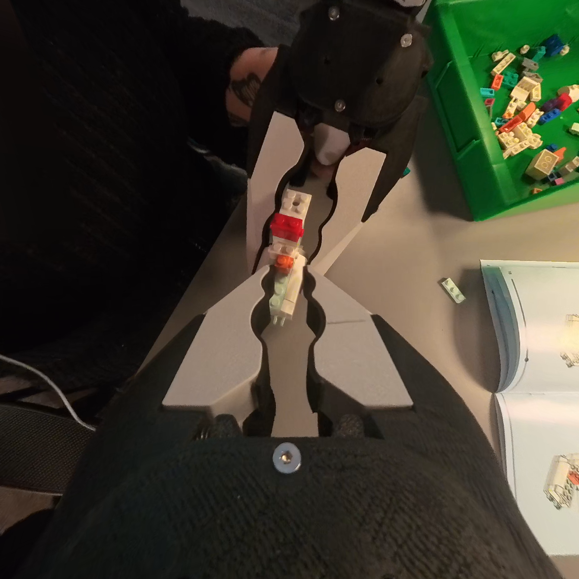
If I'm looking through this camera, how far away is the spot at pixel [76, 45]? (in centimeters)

From the viewpoint of this photo, the spot at pixel [76, 45] is 15.5 centimeters away.

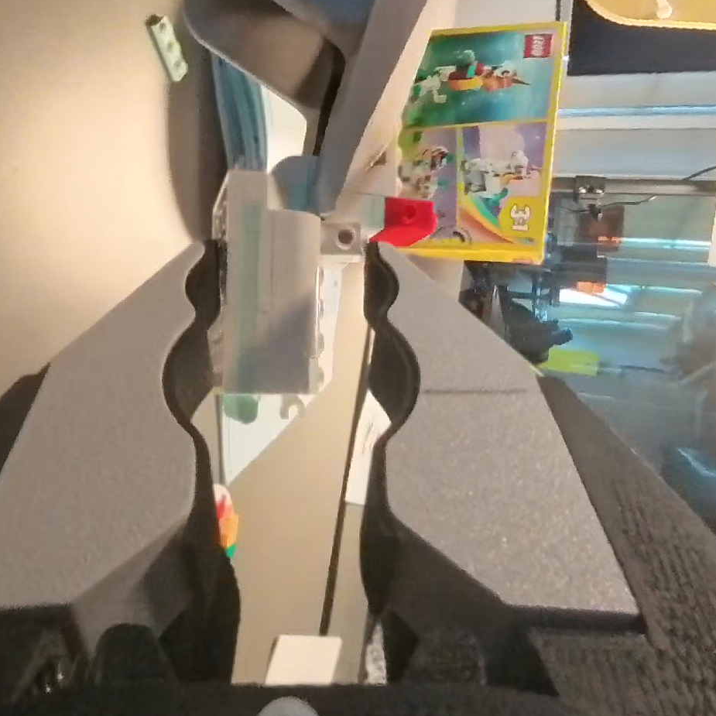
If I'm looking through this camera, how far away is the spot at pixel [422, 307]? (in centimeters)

From the viewpoint of this photo, the spot at pixel [422, 307] is 11.0 centimeters away.

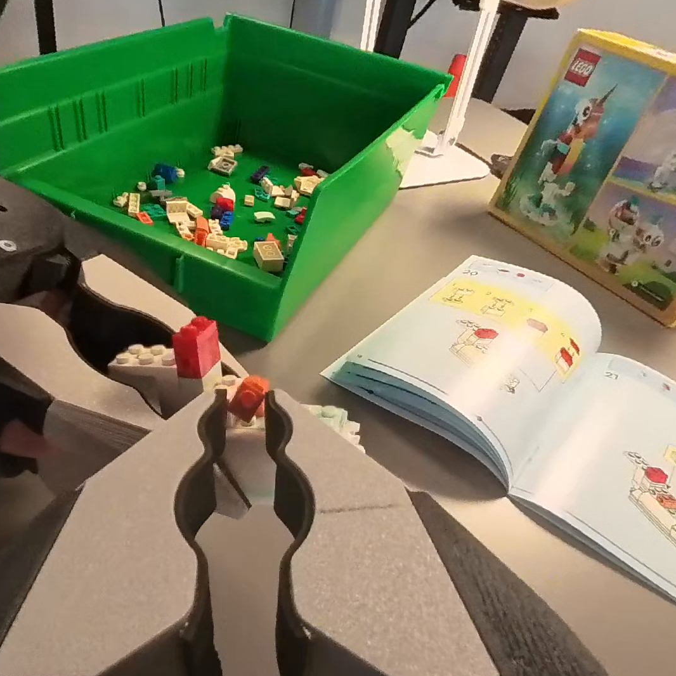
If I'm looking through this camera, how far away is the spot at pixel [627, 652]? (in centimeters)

From the viewpoint of this photo, the spot at pixel [627, 652] is 22.1 centimeters away.

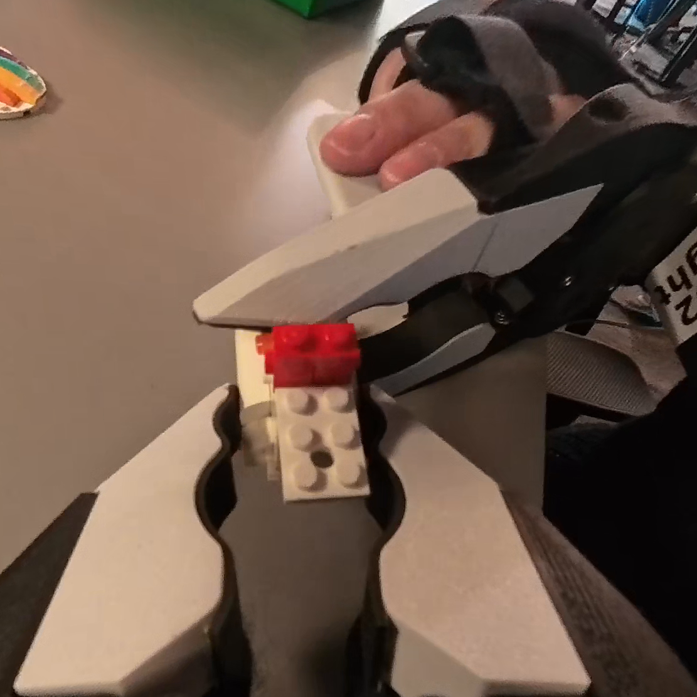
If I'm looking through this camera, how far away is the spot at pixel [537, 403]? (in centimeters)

From the viewpoint of this photo, the spot at pixel [537, 403] is 25.8 centimeters away.

